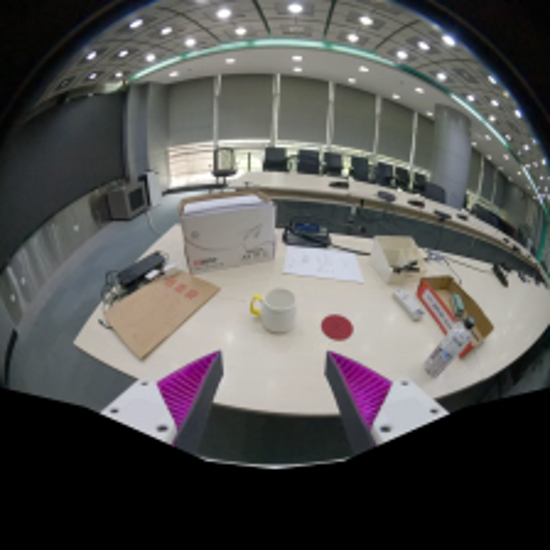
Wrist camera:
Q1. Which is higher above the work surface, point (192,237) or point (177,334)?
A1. Point (192,237).

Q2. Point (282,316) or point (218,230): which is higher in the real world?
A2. Point (218,230).

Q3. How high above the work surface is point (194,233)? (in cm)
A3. 15.6 cm.

